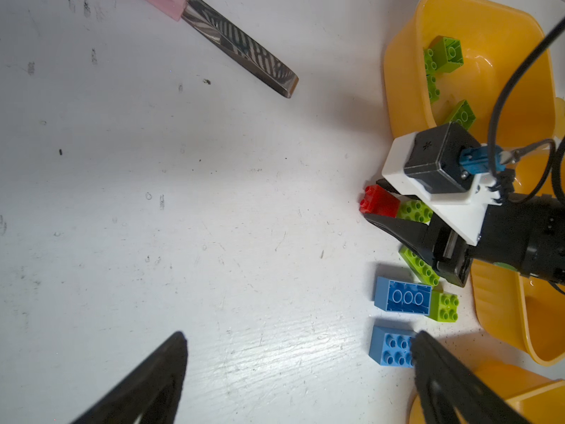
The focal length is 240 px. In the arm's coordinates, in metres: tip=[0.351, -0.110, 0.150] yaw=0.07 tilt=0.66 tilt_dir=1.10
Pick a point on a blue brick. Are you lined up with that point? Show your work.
Blue brick: pixel (400, 296)
Going straight down, the gripper lands at: (239, 278)
Error right in the image ≈ 0.171 m
Error up in the image ≈ -0.027 m
Image right, in the arm's axes = (cos(yaw), sin(yaw)) = (cos(0.07), sin(0.07)) = (0.998, 0.070)
Image up, in the arm's axes = (-sin(yaw), cos(yaw)) = (-0.070, 0.998)
Move = error right × image right + error up × image up = 0.171 × (0.998, 0.070) + (-0.027) × (-0.070, 0.998) = (0.173, -0.015) m
Goal = tip + move = (0.351, -0.110) + (0.173, -0.015) = (0.524, -0.125) m
Length of the move = √(0.173² + (-0.015)²) = 0.174 m
Lined up (within 0.02 m)? 0.174 ≥ 0.02, so no
